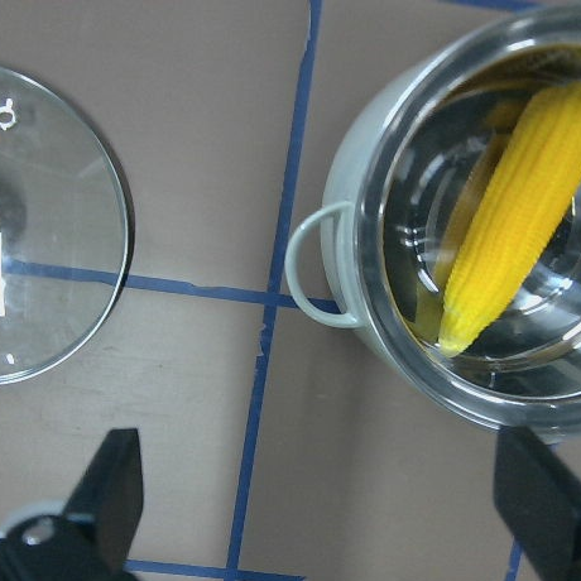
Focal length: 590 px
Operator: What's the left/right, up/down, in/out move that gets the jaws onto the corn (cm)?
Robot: right by 13.4 cm, up by 4.8 cm, forward by 22.3 cm
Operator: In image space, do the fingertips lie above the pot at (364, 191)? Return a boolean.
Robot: false
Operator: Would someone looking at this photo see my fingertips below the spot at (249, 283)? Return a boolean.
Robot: true
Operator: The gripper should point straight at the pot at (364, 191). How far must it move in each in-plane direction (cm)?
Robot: right by 3.2 cm, up by 6.3 cm
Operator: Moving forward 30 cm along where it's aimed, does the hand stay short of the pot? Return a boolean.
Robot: false
